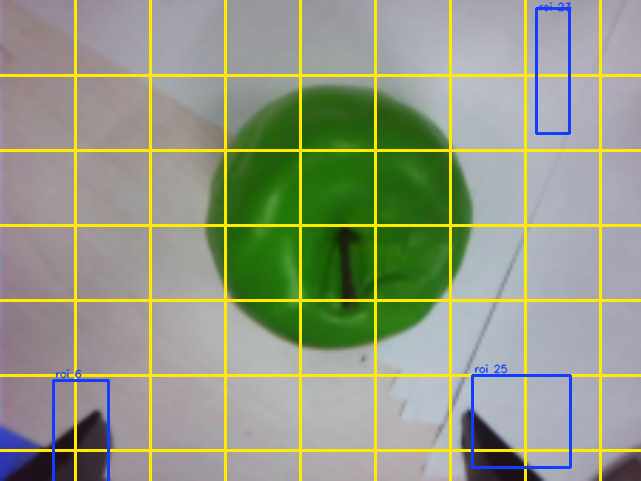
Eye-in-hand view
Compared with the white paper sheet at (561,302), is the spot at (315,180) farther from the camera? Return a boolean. False
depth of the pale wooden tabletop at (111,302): About 19.5 cm
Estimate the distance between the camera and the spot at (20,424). About 21.3 cm
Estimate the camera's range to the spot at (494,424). About 25.6 cm
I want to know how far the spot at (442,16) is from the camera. About 16.8 cm
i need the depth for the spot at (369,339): About 13.8 cm
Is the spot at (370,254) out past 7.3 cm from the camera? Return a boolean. True
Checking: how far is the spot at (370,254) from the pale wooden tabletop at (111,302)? About 12.8 cm
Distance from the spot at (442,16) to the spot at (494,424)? About 21.2 cm
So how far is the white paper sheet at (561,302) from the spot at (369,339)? About 13.8 cm
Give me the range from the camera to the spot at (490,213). About 20.3 cm
